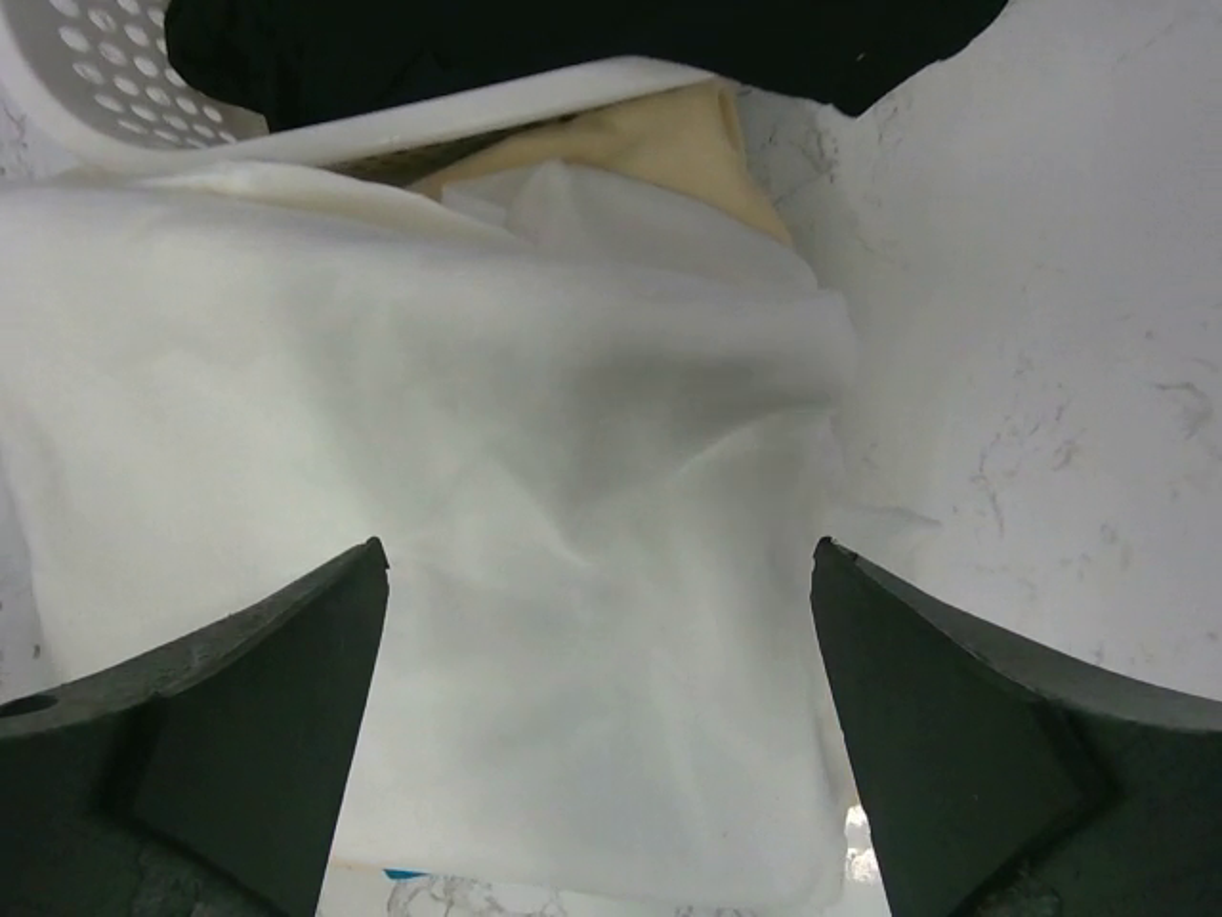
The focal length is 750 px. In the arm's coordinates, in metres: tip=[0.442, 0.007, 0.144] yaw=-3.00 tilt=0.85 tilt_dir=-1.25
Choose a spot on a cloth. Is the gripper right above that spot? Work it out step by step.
Cloth: at (575, 430)
Going straight down, the gripper lands at: (633, 535)
Gap right in the image ≈ -0.011 m
Gap up in the image ≈ 0.027 m
Image right, in the arm's axes = (cos(yaw), sin(yaw)) = (cos(-3.00), sin(-3.00)) = (-0.990, -0.141)
Image up, in the arm's axes = (-sin(yaw), cos(yaw)) = (0.141, -0.990)
Move = gap right × image right + gap up × image up = -0.011 × (-0.990, -0.141) + 0.027 × (0.141, -0.990) = (0.015, -0.025) m
Goal = tip + move = (0.442, 0.007) + (0.015, -0.025) = (0.457, -0.018) m
Distance to move = √(0.015² + (-0.025)²) = 0.029 m
Lined up (within 0.02 m)? 0.029 ≥ 0.02, so no
